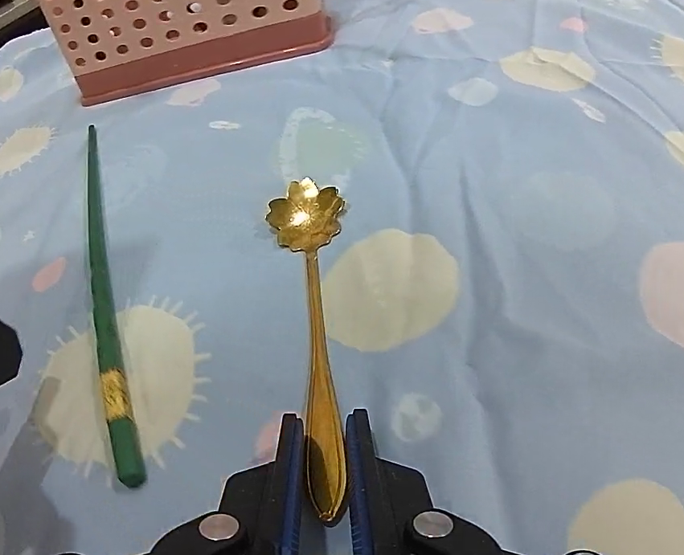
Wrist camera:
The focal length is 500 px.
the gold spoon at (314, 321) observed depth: 15.3 cm.
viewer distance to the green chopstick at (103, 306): 16.7 cm.
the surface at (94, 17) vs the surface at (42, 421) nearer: The surface at (42, 421).
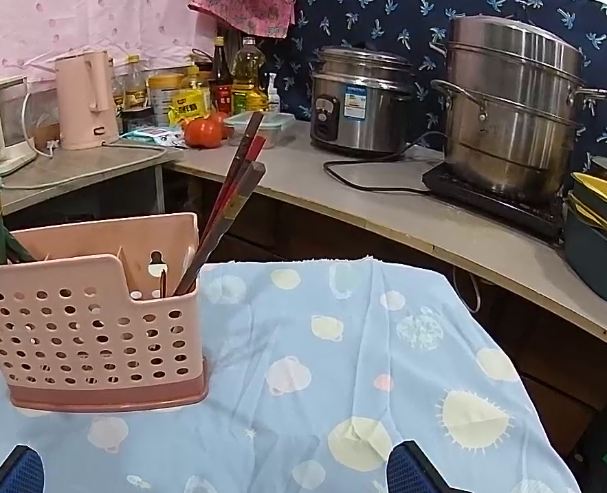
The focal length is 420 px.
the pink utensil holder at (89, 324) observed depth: 27.5 cm.
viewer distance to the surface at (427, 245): 61.3 cm.
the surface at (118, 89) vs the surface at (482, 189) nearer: The surface at (482, 189).
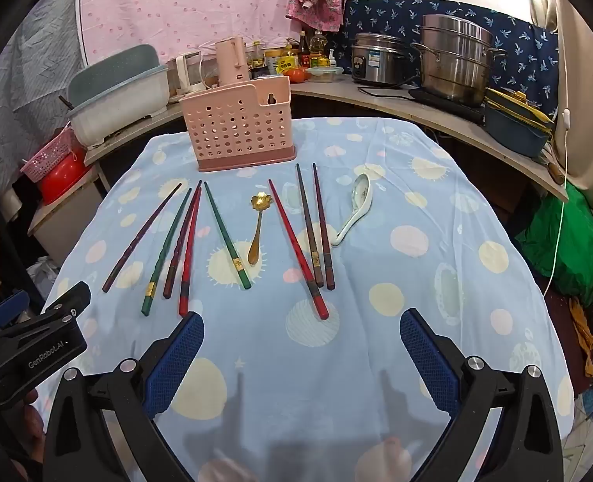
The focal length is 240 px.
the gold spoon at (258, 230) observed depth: 29.0 cm.
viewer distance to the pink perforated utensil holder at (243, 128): 36.4 cm.
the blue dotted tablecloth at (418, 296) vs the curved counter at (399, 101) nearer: The blue dotted tablecloth.
